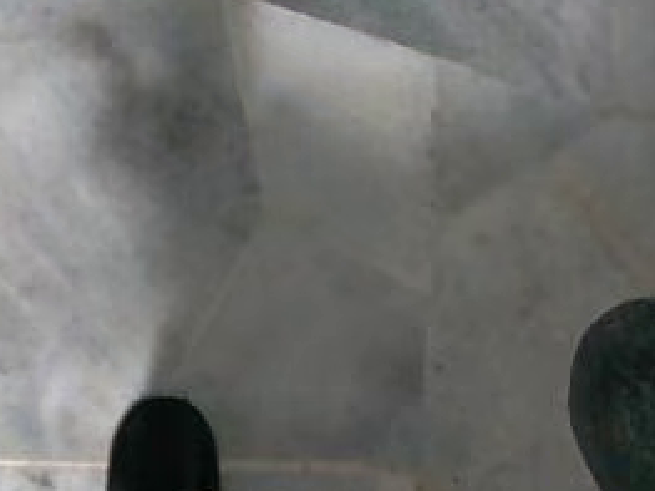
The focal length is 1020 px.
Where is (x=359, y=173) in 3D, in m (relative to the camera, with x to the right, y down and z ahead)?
(0.019, -0.047, 0.667)

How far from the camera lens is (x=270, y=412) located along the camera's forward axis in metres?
0.634

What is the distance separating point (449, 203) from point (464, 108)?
2.56 inches

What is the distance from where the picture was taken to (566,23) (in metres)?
0.706

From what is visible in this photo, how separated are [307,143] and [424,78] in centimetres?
9.1

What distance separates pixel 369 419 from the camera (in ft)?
2.112

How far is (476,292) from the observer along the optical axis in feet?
2.193

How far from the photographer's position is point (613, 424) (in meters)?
0.099

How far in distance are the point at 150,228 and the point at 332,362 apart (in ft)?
0.470

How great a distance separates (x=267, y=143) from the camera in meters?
0.659

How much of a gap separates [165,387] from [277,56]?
0.228m

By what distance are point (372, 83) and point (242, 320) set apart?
0.179 metres

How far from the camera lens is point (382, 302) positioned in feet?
2.152

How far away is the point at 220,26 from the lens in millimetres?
665

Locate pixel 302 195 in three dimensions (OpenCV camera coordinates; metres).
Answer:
(-0.018, -0.032, 0.658)

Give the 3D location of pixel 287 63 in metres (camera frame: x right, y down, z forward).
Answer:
(-0.028, -0.120, 0.669)

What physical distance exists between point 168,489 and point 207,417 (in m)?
0.065

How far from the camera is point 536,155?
689 mm
